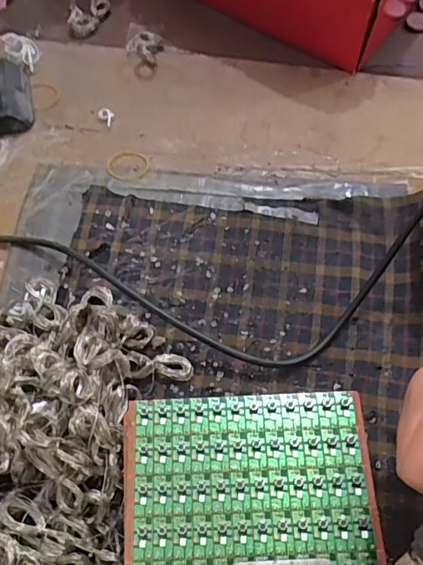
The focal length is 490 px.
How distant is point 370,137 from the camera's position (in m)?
0.414

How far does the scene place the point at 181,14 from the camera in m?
0.487

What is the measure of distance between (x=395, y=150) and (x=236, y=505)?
0.297m

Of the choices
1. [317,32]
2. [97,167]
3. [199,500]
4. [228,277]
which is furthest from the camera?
[317,32]

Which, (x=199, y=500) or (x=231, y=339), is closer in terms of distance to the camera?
(x=199, y=500)

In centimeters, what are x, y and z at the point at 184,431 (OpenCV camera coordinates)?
(-1.5, 8.1, 25.3)

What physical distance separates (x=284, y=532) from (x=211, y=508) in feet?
0.125

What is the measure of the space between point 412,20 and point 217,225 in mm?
258

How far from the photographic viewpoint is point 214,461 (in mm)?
243

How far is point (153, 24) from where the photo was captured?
484mm

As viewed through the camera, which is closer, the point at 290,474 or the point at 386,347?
the point at 290,474

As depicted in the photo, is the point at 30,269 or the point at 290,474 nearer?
the point at 290,474

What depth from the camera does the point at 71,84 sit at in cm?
44.6

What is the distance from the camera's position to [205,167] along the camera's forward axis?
0.403m

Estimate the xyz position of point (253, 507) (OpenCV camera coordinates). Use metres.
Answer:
(0.021, 0.113, 0.227)

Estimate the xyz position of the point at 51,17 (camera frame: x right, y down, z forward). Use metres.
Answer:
(-0.135, -0.210, 0.490)

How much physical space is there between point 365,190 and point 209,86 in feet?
0.489

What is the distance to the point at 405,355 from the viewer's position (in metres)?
0.311

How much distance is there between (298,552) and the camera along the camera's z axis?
213 mm

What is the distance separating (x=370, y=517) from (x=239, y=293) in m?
0.168

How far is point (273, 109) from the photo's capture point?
1.406ft

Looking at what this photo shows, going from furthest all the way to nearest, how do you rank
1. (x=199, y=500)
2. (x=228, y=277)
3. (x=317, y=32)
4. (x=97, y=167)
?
(x=317, y=32) → (x=97, y=167) → (x=228, y=277) → (x=199, y=500)

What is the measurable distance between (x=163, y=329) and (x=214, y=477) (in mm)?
114
